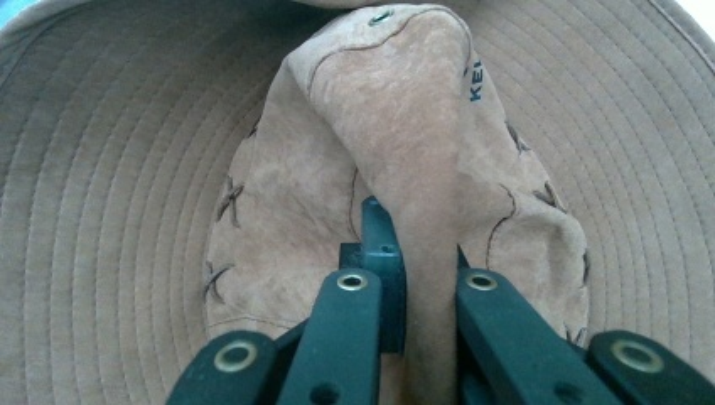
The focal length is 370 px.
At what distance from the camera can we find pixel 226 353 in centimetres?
5.9

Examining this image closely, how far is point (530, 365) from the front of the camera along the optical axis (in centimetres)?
5.3

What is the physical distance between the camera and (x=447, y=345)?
7.3 cm

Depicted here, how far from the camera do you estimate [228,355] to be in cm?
5.8

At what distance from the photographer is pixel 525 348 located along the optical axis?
57 mm
